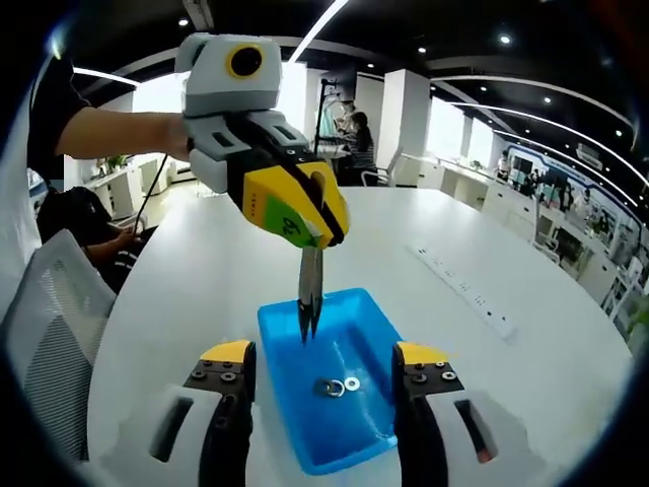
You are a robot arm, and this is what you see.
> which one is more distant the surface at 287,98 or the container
The surface at 287,98 sits farther back.
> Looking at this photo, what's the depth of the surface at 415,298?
I'd say 30.2 cm.
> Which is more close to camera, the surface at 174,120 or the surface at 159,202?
It's the surface at 174,120.
